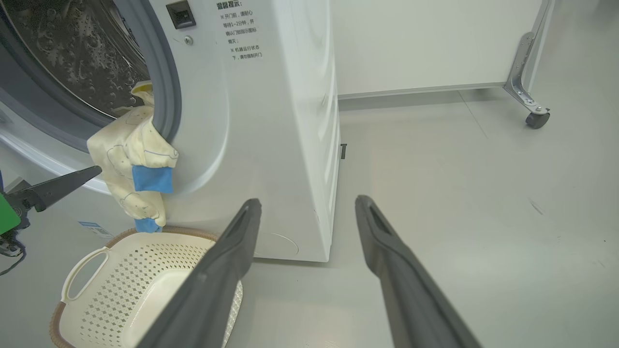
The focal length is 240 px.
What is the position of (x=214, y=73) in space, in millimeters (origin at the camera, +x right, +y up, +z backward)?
(-104, 129, -257)

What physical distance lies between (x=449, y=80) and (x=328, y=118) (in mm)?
611

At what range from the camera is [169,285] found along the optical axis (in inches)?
21.70

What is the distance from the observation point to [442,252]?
51.6 centimetres

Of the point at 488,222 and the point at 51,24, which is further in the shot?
the point at 488,222

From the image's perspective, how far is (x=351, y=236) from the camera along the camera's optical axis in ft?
1.90

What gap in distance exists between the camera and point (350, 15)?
72.4cm

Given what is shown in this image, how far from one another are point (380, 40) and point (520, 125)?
0.54 meters

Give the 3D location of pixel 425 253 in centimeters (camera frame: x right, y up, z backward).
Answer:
(25.3, -13.4, -52.0)

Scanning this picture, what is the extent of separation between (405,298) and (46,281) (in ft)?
3.10

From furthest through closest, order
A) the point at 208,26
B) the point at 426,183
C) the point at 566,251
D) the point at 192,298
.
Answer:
1. the point at 426,183
2. the point at 566,251
3. the point at 208,26
4. the point at 192,298

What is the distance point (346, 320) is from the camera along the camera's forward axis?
450mm

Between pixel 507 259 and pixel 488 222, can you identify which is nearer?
pixel 507 259

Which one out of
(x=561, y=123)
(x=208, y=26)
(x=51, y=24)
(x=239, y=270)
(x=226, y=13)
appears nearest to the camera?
(x=239, y=270)

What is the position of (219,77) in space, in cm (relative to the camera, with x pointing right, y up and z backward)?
(-9.7, 12.4, -25.5)

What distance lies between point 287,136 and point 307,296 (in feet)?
1.15

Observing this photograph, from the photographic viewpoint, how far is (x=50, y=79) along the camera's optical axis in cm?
38.3

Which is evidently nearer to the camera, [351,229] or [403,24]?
[351,229]

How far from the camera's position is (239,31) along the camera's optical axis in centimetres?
20.9

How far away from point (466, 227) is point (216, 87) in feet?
1.90

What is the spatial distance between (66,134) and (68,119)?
0.113 feet

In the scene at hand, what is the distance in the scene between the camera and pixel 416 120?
88.8cm

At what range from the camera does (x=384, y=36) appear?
75.2 centimetres
